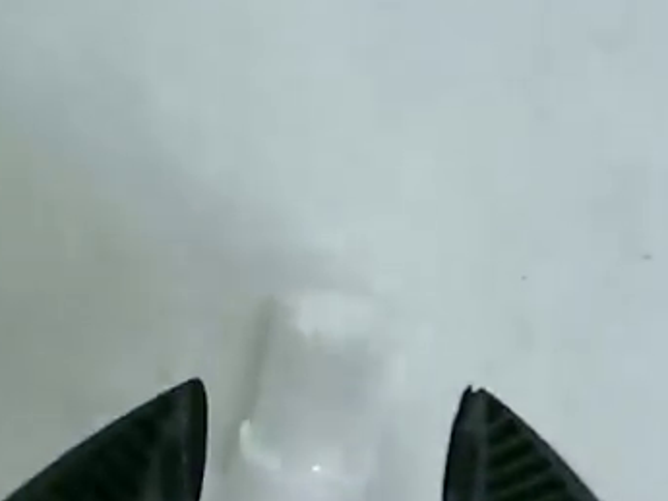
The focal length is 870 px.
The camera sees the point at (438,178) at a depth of five inches.
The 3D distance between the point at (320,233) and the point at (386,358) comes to one inch.
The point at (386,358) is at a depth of five inches.
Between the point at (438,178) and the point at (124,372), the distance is two inches.
